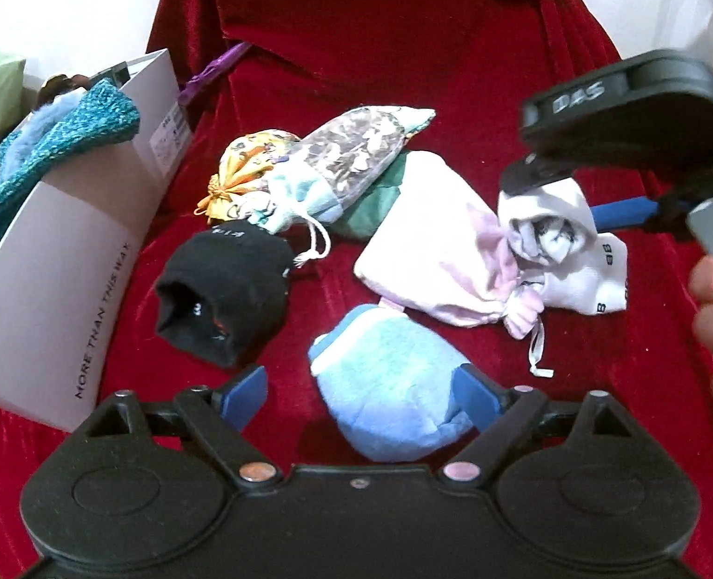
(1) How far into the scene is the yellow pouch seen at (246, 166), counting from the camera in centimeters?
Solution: about 22.1 centimeters
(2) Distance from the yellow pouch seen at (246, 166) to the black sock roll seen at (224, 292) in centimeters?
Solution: about 11.2 centimeters
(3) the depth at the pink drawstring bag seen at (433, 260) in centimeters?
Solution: about 17.3 centimeters
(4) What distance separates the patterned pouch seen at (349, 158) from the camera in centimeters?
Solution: about 18.4 centimeters
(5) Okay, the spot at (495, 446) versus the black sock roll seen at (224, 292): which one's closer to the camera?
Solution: the spot at (495, 446)
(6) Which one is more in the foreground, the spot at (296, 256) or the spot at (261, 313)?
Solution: the spot at (261, 313)
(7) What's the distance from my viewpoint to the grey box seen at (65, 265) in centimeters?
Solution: about 14.6 centimeters
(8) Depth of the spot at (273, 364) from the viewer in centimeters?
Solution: about 18.2 centimeters
